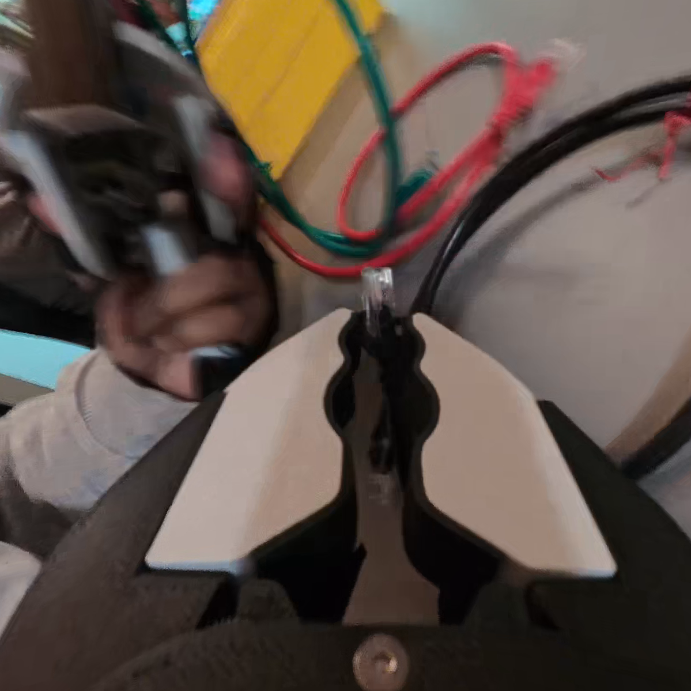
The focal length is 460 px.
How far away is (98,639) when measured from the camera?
0.06 metres

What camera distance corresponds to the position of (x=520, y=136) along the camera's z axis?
0.22 metres

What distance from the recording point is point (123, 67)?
0.13m

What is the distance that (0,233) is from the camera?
3.331 ft

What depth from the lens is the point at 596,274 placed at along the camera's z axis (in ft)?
0.49
